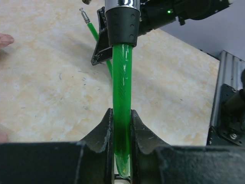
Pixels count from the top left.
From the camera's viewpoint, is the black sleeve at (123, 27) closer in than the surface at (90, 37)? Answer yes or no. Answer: yes
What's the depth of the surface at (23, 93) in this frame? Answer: roughly 33.2 cm
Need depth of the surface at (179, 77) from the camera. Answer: roughly 48.3 cm
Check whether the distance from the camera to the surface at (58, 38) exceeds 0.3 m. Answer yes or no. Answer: yes
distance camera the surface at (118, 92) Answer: roughly 10.3 cm
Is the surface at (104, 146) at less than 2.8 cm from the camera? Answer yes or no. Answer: no
